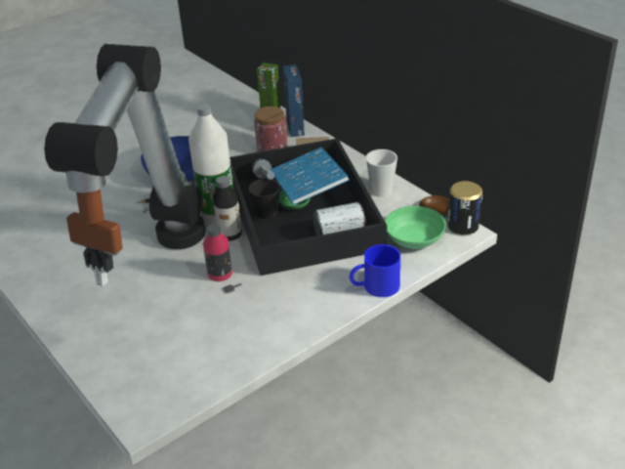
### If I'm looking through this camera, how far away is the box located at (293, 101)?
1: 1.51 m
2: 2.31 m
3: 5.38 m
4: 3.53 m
2

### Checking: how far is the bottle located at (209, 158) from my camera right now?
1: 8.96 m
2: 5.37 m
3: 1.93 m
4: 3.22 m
3

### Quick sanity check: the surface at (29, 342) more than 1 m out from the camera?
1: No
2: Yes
2

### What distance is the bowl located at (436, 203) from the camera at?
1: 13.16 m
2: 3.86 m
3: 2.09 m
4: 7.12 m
3

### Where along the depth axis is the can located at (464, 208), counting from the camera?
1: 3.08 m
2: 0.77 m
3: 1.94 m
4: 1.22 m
3

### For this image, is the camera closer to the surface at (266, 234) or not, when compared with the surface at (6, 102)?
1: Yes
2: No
1

